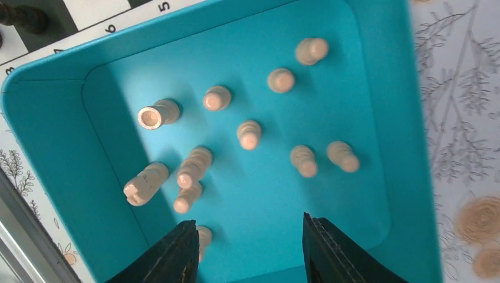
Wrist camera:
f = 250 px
vertical offset of the teal tray at (x=53, y=135) from the tool axis in the gripper frame?
1.7 cm up
Forward distance along the gripper's axis, fingertips to the teal tray at (x=53, y=135)?
(A) 5.0 cm
(B) 10.4 cm
(C) 21.6 cm
(D) 45.3 cm
(A) 5.0 cm
Left or right of the claw is the teal tray at (x=53, y=135)?
(A) left
(B) right
(A) left
